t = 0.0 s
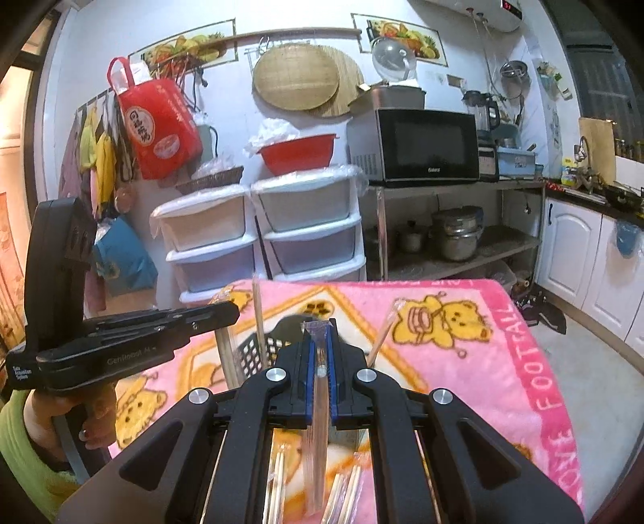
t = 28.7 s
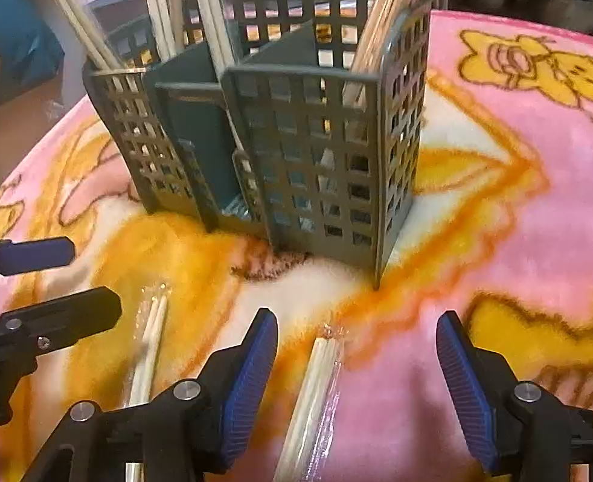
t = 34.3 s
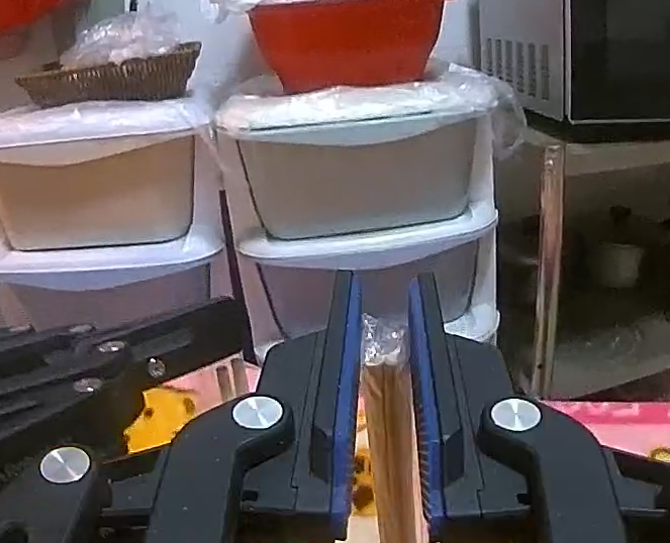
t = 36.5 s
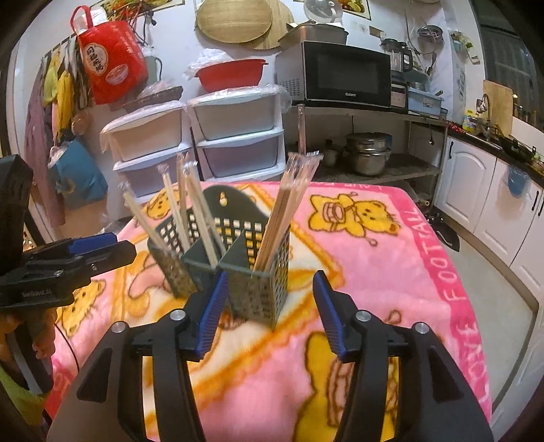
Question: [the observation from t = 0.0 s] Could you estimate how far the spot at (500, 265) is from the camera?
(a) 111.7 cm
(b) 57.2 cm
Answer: a

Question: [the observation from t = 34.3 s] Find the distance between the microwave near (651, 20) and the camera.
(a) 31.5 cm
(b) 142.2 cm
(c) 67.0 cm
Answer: c

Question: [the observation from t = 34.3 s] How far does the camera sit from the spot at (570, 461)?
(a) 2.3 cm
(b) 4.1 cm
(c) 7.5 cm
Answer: c

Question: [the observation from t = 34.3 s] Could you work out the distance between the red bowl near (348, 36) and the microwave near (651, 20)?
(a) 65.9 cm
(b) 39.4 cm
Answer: b

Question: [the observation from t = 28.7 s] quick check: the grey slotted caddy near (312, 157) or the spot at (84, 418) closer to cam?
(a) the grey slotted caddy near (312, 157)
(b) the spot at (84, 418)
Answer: b

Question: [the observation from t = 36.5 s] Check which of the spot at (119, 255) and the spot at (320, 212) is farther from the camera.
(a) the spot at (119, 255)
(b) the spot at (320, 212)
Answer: b

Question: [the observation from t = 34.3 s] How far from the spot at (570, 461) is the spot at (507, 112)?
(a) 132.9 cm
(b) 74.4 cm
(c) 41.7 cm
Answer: b

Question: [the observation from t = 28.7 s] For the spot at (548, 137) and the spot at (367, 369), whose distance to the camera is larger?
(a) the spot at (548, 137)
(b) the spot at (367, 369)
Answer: a

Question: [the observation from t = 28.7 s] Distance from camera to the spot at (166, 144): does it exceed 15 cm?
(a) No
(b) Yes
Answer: b

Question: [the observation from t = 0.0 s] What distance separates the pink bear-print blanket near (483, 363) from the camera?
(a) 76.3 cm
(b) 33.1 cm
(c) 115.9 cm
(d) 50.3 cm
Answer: b

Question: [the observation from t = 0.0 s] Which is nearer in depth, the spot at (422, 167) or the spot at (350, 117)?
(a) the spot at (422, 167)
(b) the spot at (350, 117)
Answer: a

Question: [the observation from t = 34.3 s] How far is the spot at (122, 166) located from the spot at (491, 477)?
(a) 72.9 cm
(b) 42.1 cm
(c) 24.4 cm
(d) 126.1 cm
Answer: a

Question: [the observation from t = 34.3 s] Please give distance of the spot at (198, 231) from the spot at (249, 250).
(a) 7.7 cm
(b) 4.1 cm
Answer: a

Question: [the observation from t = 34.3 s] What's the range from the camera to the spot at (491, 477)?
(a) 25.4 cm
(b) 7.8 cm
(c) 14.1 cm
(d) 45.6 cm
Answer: b

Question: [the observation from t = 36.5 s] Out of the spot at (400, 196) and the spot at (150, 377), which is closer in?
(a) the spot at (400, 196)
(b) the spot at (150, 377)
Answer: b

